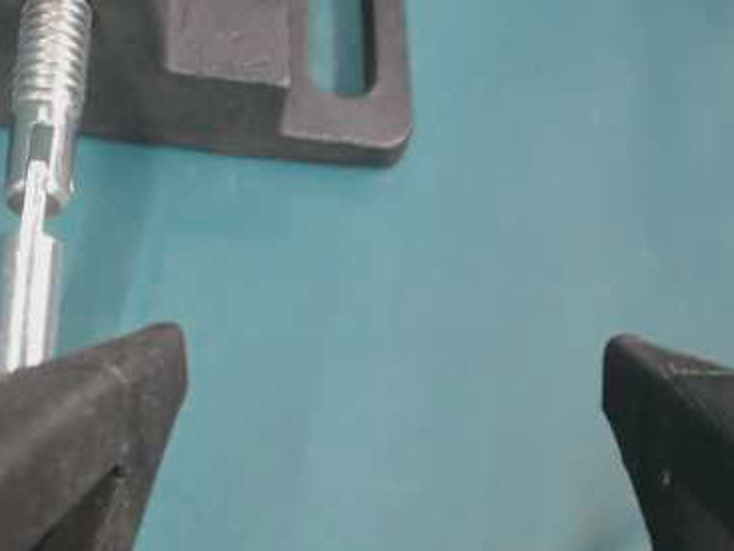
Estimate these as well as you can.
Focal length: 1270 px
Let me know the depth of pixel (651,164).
Approximately 328 mm.
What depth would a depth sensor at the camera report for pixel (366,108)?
Depth: 299 mm.
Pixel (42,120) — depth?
I'd estimate 234 mm.
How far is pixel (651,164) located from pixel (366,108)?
I'd say 80 mm.
